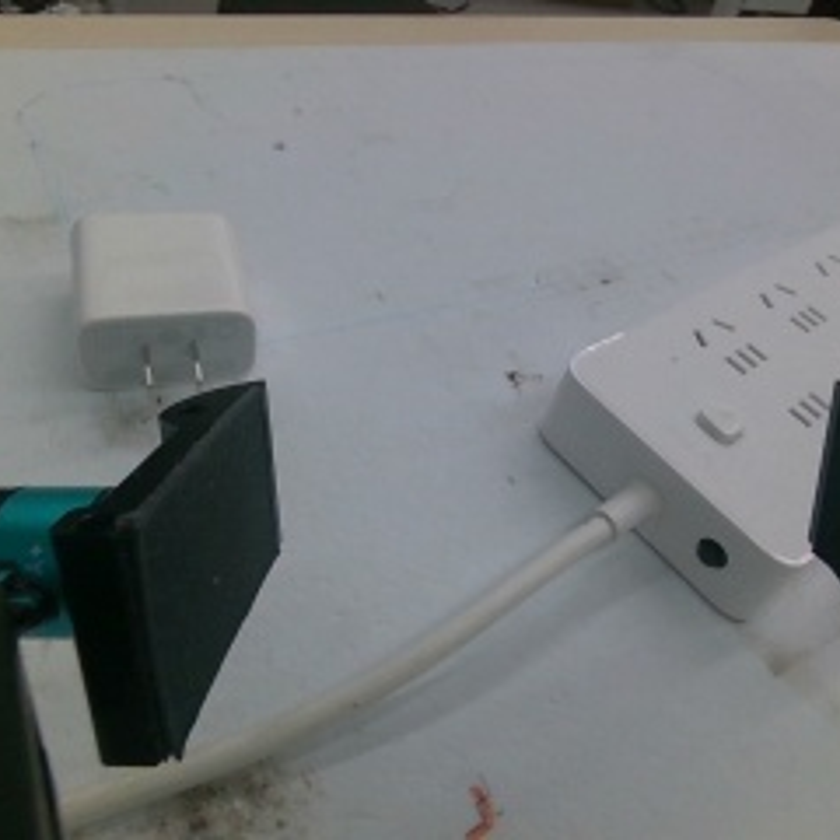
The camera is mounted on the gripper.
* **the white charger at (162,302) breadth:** 0.04 m
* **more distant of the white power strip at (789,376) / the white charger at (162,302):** the white power strip
